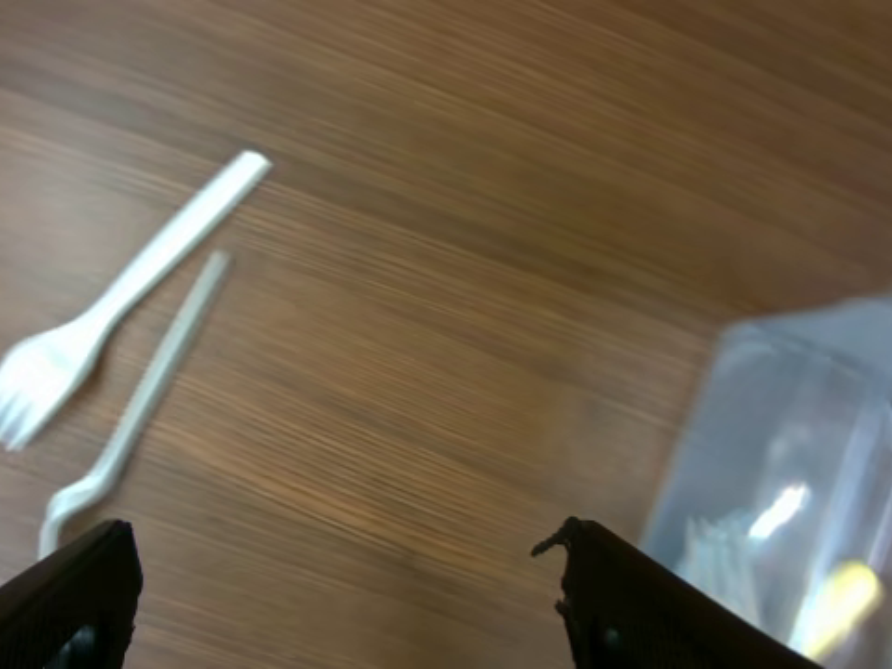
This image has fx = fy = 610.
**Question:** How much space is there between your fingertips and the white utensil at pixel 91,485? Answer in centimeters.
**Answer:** roughly 20.1 cm

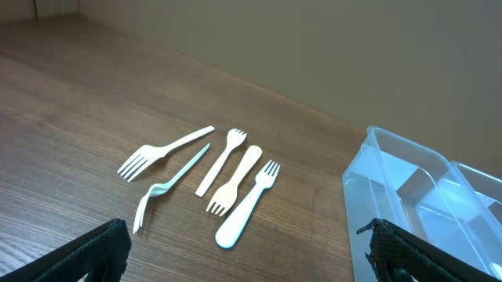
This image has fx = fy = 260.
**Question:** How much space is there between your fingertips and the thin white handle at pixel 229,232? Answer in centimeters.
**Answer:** roughly 19.5 cm

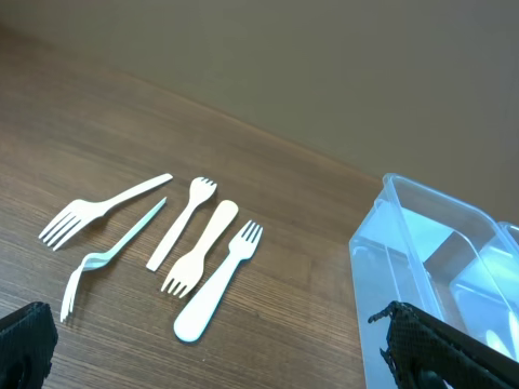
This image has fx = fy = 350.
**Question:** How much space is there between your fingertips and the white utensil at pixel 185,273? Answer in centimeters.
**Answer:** roughly 22.0 cm

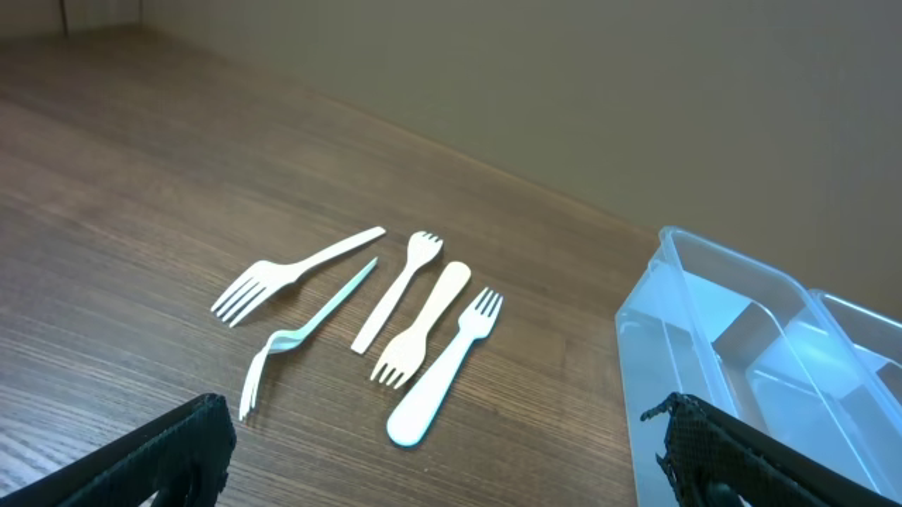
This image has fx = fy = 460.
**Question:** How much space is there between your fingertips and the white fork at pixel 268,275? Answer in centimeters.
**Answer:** roughly 25.4 cm

